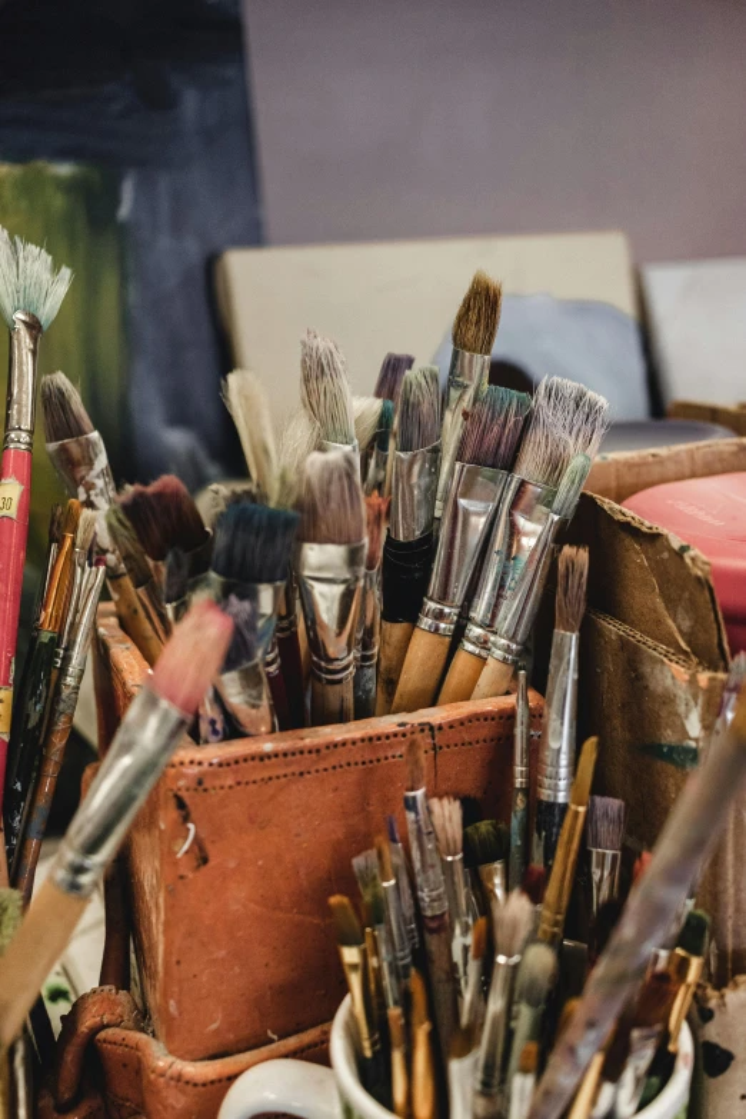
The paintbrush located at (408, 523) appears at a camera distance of 23.8 inches.
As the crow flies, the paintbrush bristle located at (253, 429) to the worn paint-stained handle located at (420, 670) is 5.1 inches.
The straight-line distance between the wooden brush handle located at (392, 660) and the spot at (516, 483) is 3.9 inches.
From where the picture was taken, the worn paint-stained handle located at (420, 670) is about 23.7 inches away.
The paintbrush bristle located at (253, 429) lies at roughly 21.7 inches from the camera.
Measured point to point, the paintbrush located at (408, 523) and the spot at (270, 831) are 5.6 inches apart.
